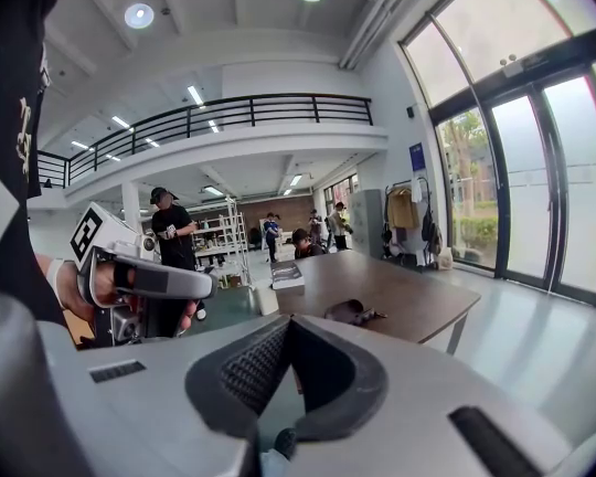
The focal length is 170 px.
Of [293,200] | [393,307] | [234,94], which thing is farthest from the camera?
[293,200]

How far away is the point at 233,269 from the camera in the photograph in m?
3.402

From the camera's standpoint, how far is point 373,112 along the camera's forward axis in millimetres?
3311

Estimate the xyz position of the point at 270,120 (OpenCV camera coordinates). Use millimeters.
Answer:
(-538, -2442, 3023)

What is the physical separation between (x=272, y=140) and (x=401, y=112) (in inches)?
103.61

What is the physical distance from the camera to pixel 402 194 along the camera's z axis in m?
2.865

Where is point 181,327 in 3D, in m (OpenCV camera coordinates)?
(-0.130, 0.101, 0.151)

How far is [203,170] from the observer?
3.473 m

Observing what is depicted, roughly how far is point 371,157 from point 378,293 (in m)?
4.225

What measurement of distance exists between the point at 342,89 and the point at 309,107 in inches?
42.02

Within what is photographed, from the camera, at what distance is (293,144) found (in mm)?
2937

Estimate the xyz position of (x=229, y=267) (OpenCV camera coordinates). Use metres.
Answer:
(-1.527, 0.652, 3.498)

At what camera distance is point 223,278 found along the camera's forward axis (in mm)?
3466

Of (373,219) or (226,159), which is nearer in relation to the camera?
(226,159)

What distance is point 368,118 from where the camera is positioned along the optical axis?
132.44 inches

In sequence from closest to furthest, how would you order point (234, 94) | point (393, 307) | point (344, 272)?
point (393, 307) → point (344, 272) → point (234, 94)

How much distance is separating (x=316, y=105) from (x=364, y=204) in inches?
99.67

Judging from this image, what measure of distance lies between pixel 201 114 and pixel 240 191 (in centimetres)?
298.6

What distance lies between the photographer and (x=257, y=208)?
5.834 meters

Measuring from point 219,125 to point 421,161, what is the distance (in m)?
3.950

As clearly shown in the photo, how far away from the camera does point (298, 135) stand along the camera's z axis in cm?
293.4

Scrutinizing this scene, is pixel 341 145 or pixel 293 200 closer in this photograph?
pixel 341 145

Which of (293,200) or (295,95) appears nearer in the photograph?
(295,95)
